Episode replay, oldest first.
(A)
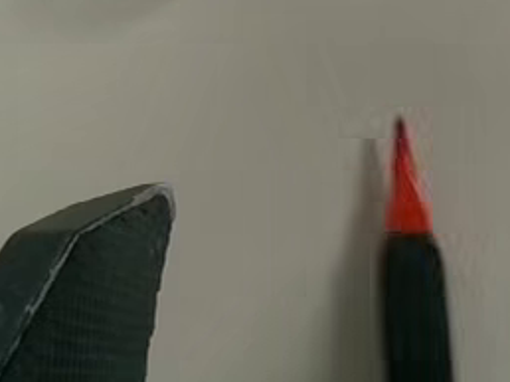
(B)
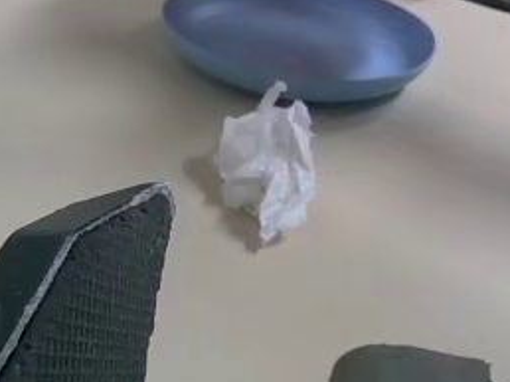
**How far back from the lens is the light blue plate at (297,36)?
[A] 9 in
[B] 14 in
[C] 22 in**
[C]

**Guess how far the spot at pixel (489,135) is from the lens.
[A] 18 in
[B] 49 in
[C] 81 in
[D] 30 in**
[A]

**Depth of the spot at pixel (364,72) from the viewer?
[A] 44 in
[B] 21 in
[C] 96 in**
[B]

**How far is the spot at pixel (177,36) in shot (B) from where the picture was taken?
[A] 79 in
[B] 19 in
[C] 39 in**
[B]

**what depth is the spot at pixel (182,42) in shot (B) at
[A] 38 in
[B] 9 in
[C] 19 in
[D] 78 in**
[C]

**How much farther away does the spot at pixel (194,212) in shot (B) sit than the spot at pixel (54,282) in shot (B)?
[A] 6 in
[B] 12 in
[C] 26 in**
[B]

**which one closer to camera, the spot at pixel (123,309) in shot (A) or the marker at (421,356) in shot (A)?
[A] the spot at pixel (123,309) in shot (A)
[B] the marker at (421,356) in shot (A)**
[A]

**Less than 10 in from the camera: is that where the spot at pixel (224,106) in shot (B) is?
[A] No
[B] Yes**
[A]

